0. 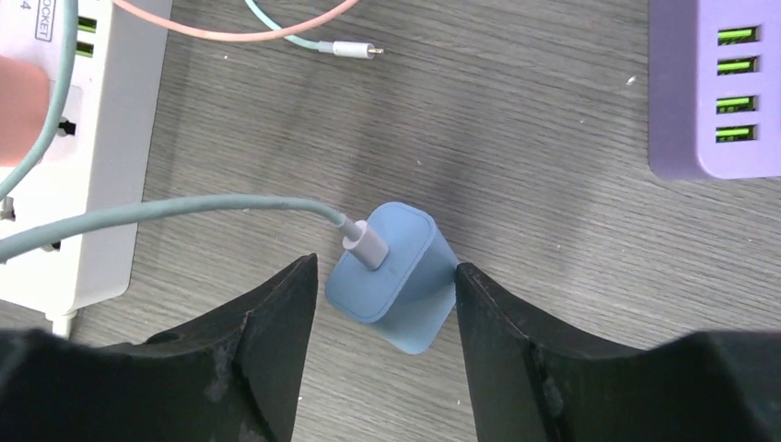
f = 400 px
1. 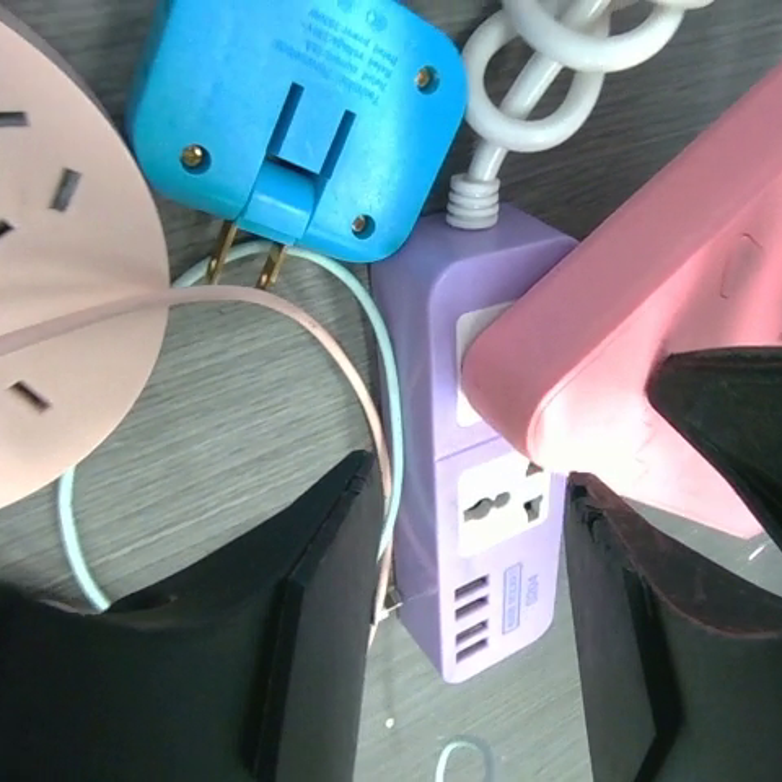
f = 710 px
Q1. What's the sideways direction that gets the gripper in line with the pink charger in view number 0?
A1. Left.

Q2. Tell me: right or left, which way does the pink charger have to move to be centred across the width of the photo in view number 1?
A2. Left.

